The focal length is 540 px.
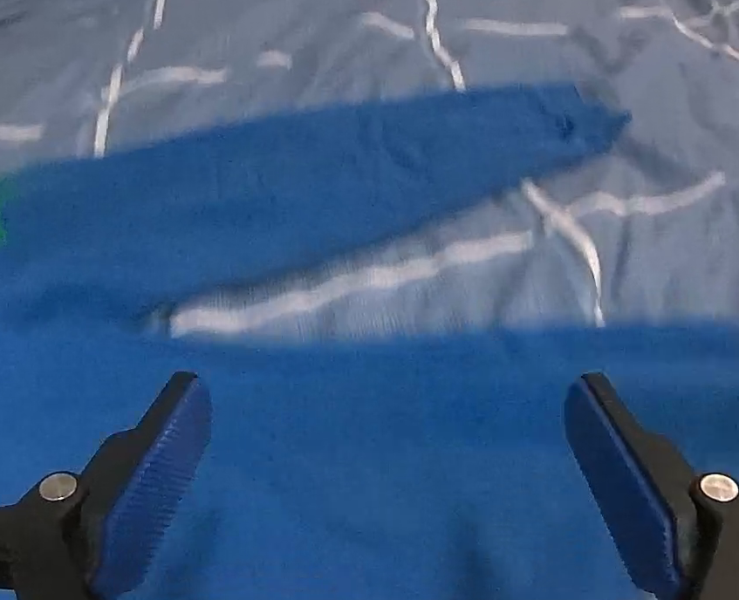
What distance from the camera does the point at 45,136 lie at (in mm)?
380

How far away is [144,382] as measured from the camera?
22.1cm

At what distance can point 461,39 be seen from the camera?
1.514 feet

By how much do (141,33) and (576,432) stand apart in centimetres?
54.6

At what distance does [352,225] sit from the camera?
0.310 m

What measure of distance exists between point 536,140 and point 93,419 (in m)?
0.326

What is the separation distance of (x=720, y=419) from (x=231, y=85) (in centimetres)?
42.1

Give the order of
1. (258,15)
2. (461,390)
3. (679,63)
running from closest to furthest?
(461,390) → (679,63) → (258,15)

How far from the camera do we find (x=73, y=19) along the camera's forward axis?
558 millimetres

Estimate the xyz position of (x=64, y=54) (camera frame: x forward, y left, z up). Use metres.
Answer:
(0.467, 0.335, 0.254)

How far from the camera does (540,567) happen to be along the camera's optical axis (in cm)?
16.1

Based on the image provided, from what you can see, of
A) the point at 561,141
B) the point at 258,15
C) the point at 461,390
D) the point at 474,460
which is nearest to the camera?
the point at 474,460

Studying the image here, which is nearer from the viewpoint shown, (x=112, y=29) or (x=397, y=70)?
(x=397, y=70)

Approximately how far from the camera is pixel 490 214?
312mm

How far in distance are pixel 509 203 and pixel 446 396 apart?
0.151m

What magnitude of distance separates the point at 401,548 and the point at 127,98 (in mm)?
396

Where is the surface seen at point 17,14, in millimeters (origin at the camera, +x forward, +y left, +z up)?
(574, 523, 395)

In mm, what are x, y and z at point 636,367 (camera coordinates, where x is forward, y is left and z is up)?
(209, -113, -31)

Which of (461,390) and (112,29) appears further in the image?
(112,29)

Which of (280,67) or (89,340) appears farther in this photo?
(280,67)

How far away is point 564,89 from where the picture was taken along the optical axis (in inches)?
15.70

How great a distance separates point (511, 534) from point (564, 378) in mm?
71

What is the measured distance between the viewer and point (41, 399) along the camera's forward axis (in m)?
0.210
